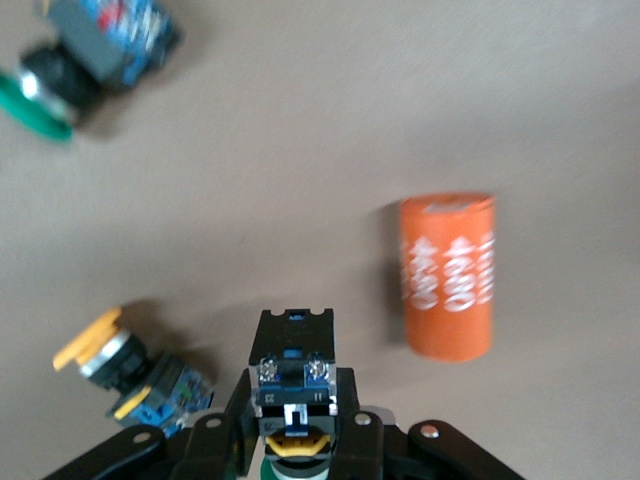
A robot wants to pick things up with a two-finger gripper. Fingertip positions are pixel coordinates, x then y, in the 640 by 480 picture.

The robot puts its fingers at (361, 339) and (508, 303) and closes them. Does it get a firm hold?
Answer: Yes

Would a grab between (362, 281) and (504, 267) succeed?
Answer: Yes

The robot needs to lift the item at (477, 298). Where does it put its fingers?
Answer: [[375, 307], [493, 225]]

